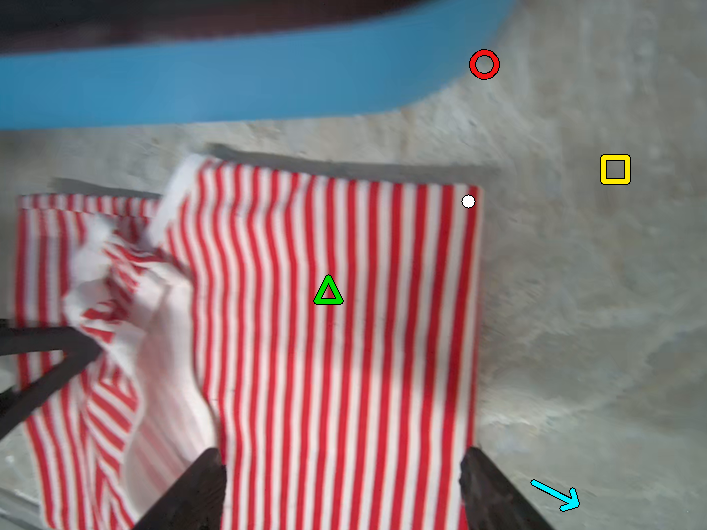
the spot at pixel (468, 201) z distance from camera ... 14.5 cm
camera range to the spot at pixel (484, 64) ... 14.3 cm
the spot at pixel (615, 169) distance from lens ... 13.5 cm
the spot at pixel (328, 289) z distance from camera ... 15.9 cm
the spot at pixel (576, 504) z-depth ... 14.5 cm
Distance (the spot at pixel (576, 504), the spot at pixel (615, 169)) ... 12.8 cm
